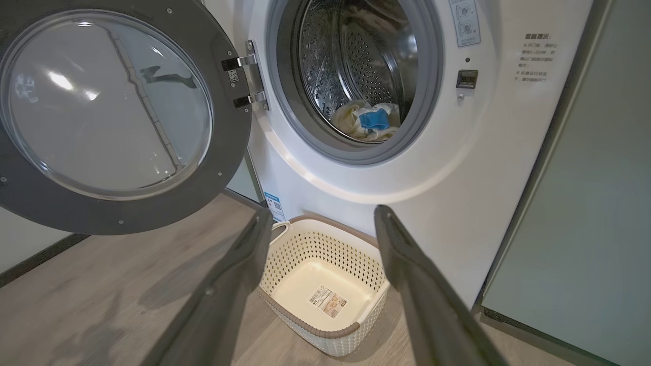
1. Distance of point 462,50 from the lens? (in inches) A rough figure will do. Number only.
11
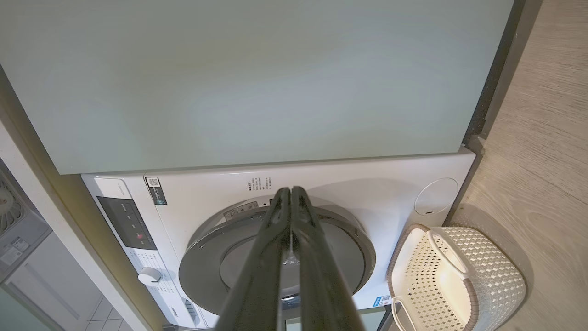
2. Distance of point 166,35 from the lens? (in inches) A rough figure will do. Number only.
12
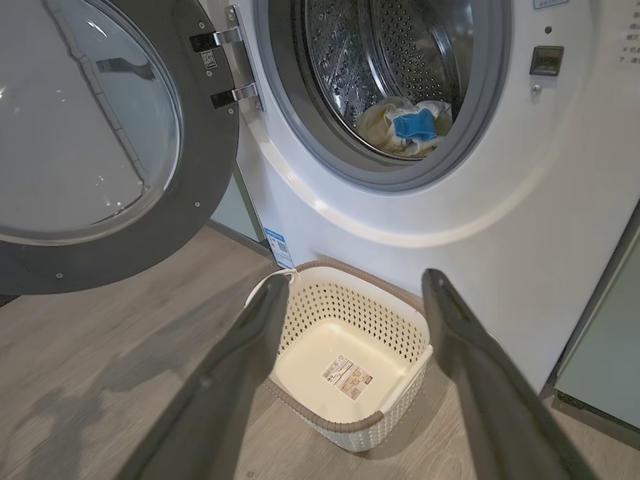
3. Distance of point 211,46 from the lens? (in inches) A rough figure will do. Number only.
17
